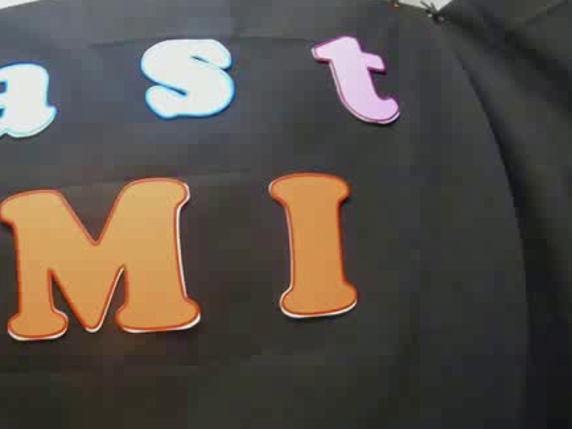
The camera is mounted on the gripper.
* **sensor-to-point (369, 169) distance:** 91.1 cm
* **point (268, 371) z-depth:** 74.3 cm
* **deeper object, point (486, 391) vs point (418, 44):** Point (418, 44)
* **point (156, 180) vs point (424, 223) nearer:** Point (156, 180)
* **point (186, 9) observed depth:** 93.5 cm
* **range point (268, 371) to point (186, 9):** 94.5 cm
